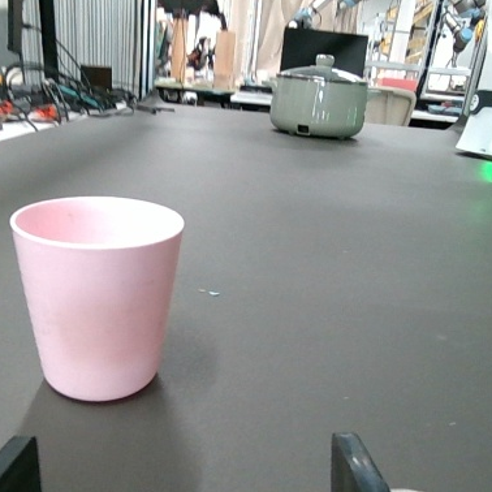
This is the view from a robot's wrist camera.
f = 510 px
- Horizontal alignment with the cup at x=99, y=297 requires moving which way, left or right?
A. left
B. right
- A
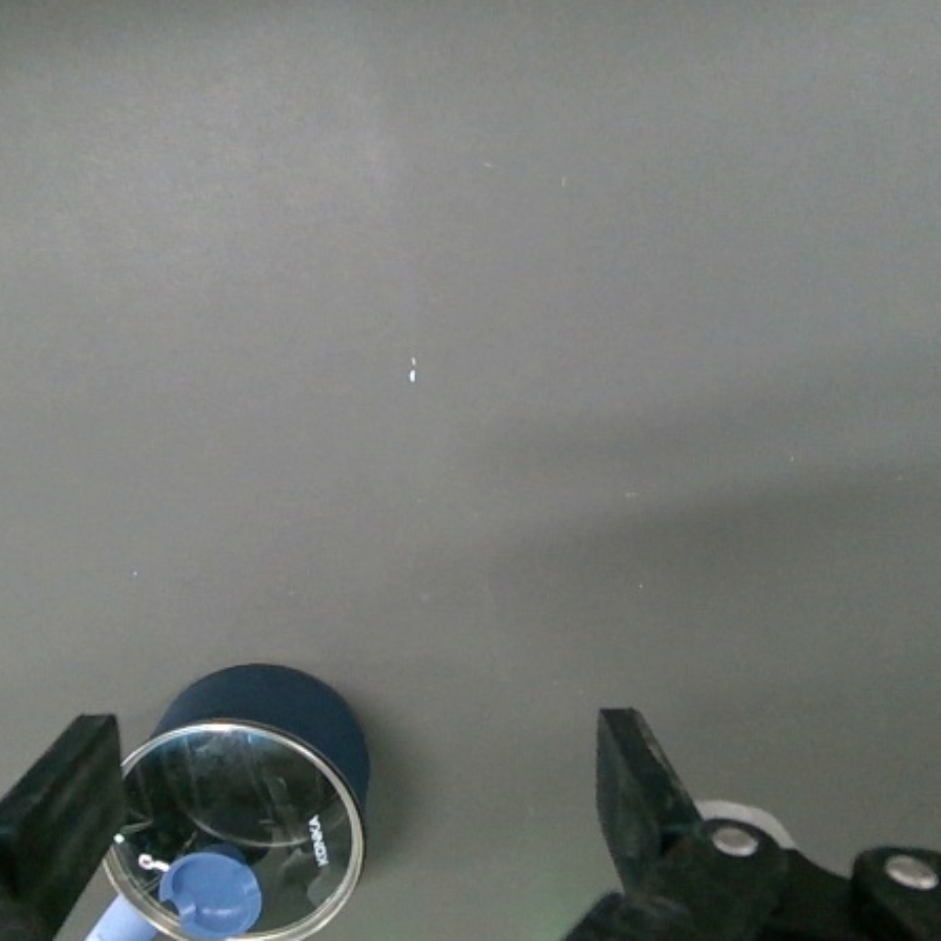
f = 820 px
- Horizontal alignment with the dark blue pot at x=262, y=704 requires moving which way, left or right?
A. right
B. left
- B
